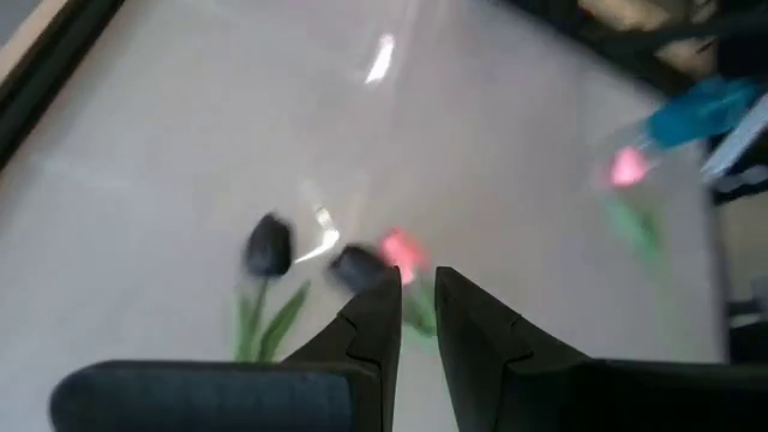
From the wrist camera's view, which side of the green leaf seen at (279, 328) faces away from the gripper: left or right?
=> left
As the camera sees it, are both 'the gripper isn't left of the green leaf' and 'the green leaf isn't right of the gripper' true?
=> yes
